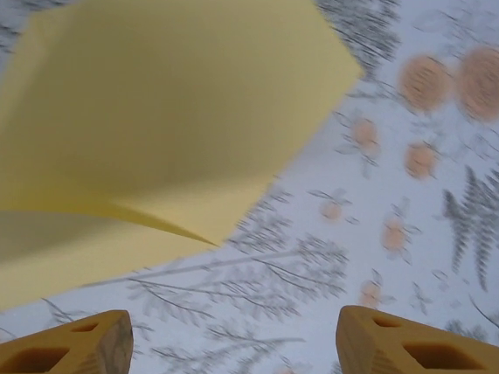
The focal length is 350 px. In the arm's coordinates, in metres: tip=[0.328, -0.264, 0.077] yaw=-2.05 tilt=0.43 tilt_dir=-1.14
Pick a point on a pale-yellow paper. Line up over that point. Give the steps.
Pale-yellow paper: at (127, 109)
Going straight down, the gripper lands at: (194, 258)
Gap right in the picture ≈ -0.027 m
Gap up in the picture ≈ 0.066 m
Picture right, in the arm's axes = (cos(yaw), sin(yaw)) = (cos(-2.05), sin(-2.05)) = (-0.461, -0.887)
Picture up, in the arm's axes = (-sin(yaw), cos(yaw)) = (0.887, -0.461)
Move = gap right × picture right + gap up × picture up = -0.027 × (-0.461, -0.887) + 0.066 × (0.887, -0.461) = (0.071, -0.006) m
New position = tip + move = (0.328, -0.264) + (0.071, -0.006) = (0.399, -0.270) m
Length of the move = √(0.071² + (-0.006)²) = 0.071 m
Lined up to begin with (within 0.02 m)? 0.071 ≥ 0.02, so no
